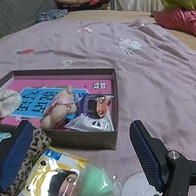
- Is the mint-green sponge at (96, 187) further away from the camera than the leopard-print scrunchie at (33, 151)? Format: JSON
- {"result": false}
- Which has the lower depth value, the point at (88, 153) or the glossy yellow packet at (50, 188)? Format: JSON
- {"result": "glossy yellow packet at (50, 188)"}
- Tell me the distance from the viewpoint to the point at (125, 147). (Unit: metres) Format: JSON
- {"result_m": 0.242}
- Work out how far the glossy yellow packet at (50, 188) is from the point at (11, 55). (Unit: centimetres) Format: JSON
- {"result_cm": 58.2}
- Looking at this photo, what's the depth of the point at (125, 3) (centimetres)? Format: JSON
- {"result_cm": 243.8}
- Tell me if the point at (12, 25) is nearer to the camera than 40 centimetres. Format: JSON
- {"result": false}
